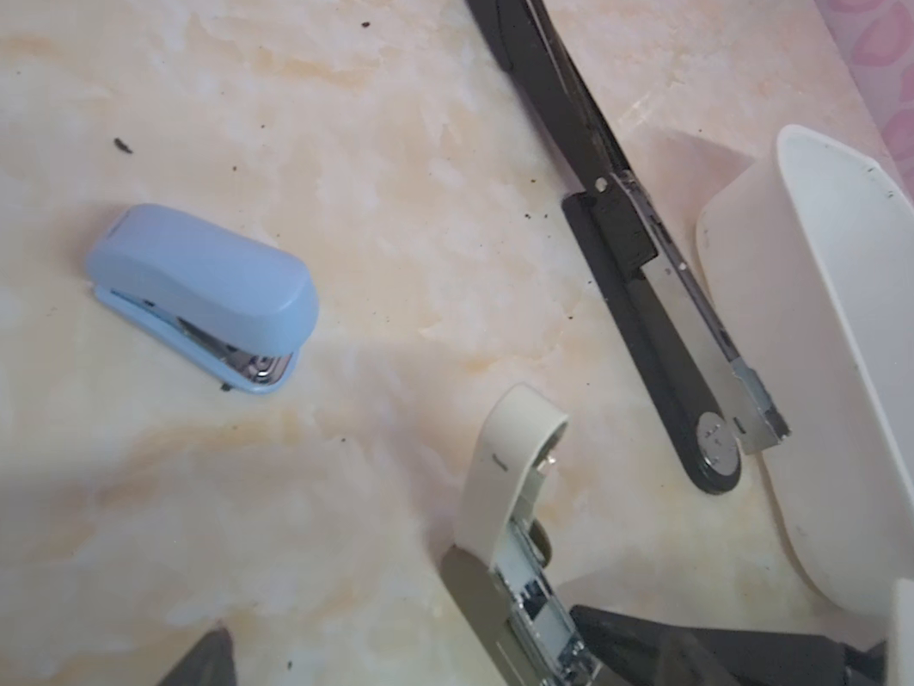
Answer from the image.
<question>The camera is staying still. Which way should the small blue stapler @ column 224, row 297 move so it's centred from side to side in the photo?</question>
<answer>right</answer>
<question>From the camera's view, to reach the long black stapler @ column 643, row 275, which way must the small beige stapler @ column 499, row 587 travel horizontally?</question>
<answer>right</answer>
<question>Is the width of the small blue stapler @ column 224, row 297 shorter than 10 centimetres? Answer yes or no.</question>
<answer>Yes.</answer>
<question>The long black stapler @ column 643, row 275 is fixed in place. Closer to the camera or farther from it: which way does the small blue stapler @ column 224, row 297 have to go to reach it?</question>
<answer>farther</answer>
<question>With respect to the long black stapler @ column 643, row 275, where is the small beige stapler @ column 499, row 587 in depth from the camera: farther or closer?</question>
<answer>closer</answer>
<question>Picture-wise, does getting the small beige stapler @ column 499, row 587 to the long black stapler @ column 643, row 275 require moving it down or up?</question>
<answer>up</answer>
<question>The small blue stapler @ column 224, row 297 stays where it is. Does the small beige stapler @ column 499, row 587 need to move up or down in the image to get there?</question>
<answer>up</answer>
